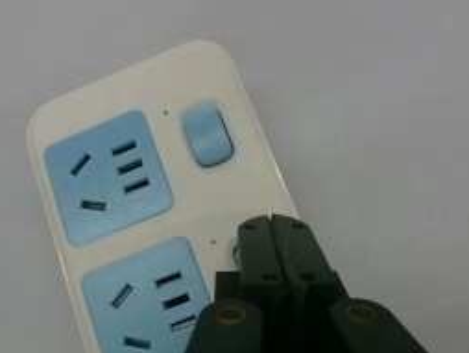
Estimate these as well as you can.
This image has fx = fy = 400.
In a left-right mirrored copy of the photo, which side of the blue rounded rocker switch at (x=207, y=135) is the strip at (x=124, y=222) on, left or right?
right
The strip at (x=124, y=222) would end up on which side, right or left, if the picture were turned through 360°?
left
